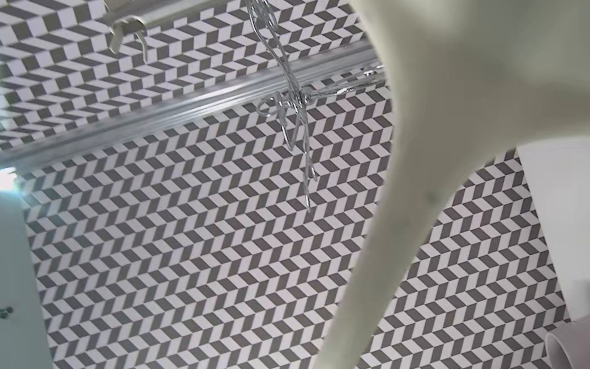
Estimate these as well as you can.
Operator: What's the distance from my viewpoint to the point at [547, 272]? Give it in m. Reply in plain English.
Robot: The camera sees the point at [547, 272] at a depth of 0.581 m.
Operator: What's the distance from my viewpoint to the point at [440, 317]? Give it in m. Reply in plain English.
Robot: The camera sees the point at [440, 317] at a depth of 0.613 m.
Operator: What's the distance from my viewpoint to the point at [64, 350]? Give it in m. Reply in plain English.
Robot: The camera sees the point at [64, 350] at a depth of 0.755 m.
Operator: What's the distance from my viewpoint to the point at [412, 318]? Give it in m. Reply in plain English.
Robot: The camera sees the point at [412, 318] at a depth of 0.624 m.
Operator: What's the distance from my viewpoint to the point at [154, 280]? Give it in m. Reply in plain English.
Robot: The camera sees the point at [154, 280] at a depth of 0.736 m.
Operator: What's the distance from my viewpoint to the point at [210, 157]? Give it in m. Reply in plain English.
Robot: The camera sees the point at [210, 157] at a depth of 0.749 m.
